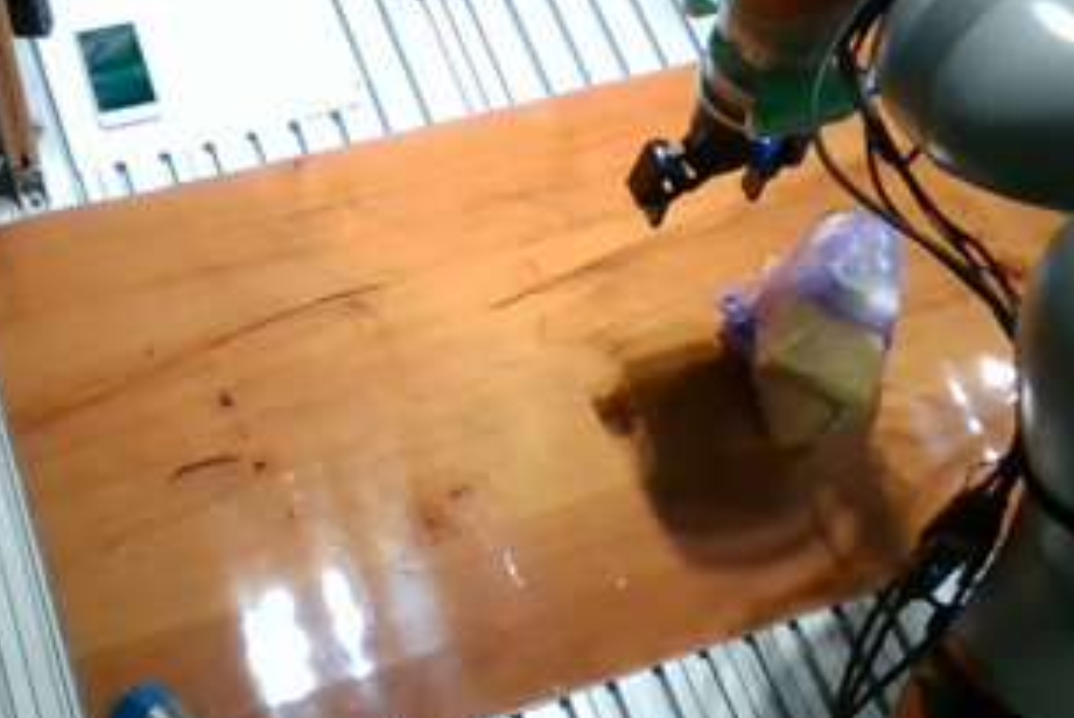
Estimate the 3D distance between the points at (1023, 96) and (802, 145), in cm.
45.9
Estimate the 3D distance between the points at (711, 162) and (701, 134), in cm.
3.6
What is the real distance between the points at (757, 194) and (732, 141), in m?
0.139
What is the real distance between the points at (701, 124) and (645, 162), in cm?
5.9
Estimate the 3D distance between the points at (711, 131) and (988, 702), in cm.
49.1
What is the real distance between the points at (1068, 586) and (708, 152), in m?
0.500
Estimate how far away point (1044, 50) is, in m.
0.828
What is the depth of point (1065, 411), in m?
0.761
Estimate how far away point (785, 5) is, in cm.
105.0
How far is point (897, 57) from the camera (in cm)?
89.8
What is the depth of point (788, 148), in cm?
131.6
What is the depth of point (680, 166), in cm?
127.9
